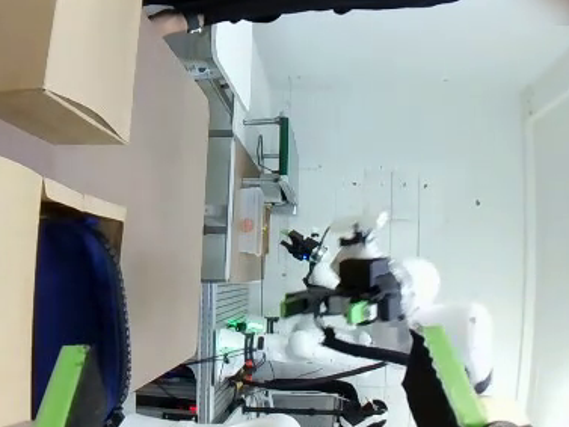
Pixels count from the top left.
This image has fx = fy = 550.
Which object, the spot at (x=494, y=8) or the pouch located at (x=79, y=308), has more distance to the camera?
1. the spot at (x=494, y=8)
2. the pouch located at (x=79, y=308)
1. the spot at (x=494, y=8)
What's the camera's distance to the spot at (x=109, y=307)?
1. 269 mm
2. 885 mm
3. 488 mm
3. 488 mm
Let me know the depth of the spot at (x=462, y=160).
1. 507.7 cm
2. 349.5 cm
2. 349.5 cm
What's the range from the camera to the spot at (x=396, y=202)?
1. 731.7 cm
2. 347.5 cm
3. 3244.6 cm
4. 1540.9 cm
2. 347.5 cm
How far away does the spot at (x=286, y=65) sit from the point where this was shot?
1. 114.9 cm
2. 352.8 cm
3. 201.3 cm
2. 352.8 cm
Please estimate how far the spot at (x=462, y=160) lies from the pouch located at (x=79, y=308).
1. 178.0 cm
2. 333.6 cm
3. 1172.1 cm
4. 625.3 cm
2. 333.6 cm
